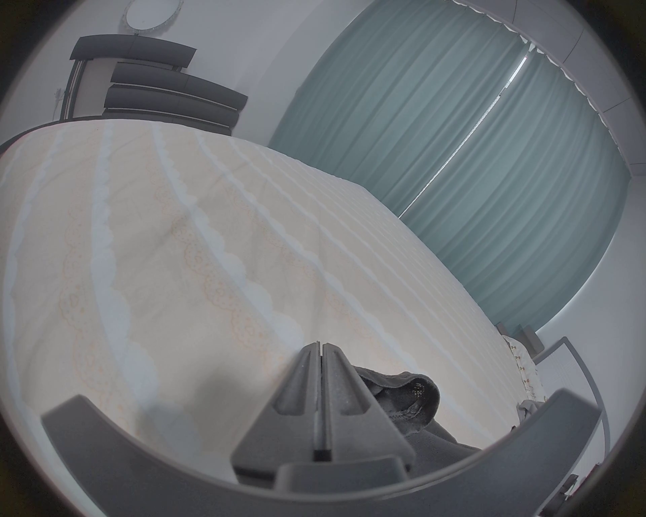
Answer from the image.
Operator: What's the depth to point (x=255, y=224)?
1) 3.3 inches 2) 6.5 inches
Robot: 2) 6.5 inches
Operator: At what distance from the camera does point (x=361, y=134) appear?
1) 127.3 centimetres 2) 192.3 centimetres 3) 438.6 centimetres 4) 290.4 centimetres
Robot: 1) 127.3 centimetres
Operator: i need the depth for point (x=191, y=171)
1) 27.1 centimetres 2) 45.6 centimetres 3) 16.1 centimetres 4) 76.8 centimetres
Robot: 3) 16.1 centimetres
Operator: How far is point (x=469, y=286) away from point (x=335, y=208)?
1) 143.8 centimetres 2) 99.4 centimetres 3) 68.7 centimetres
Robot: 1) 143.8 centimetres
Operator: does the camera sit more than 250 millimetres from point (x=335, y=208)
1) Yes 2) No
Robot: 1) Yes
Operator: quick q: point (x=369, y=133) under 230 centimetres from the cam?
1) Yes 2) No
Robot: 1) Yes
